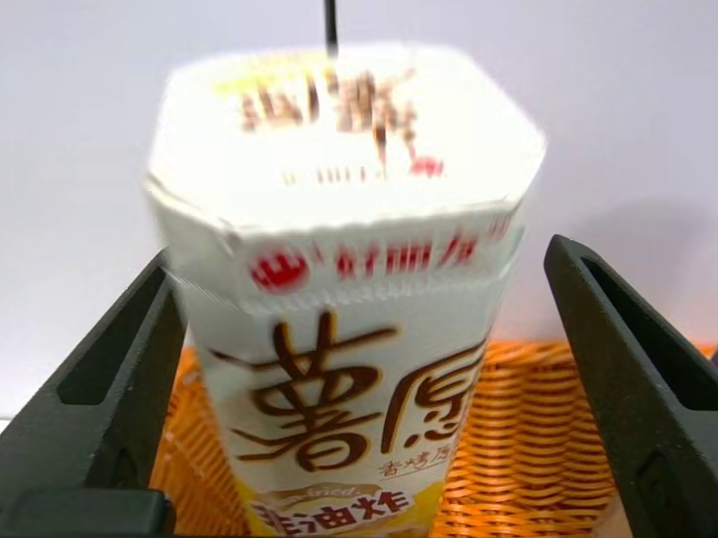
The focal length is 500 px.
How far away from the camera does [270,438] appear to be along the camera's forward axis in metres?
0.098

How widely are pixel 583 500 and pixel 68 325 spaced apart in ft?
0.888

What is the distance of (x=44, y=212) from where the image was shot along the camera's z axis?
0.198 meters

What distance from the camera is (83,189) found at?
191mm

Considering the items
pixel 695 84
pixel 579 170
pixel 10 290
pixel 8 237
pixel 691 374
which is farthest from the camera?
pixel 10 290

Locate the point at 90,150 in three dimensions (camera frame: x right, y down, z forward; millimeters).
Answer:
(-100, -44, 179)

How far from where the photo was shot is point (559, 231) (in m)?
0.198

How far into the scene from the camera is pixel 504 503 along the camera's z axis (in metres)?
0.253

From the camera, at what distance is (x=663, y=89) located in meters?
0.162

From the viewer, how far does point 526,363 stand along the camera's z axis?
0.225 m

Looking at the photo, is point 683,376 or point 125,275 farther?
point 125,275

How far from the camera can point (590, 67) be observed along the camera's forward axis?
0.516 ft

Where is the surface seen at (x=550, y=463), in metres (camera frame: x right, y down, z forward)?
(0.093, 0.095, 0.246)

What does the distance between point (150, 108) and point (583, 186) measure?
15.6cm

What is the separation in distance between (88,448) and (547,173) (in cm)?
16.6

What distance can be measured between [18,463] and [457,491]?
230 mm

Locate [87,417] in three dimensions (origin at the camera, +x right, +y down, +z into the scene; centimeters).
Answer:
(-4.0, 2.2, 7.1)

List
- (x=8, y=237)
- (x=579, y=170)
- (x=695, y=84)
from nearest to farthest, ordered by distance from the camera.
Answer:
(x=695, y=84) < (x=579, y=170) < (x=8, y=237)

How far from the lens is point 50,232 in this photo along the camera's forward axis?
20.5cm

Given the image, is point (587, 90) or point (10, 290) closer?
point (587, 90)

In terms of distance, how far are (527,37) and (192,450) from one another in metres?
0.205

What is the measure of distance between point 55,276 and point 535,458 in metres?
0.244

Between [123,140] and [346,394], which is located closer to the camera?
[346,394]
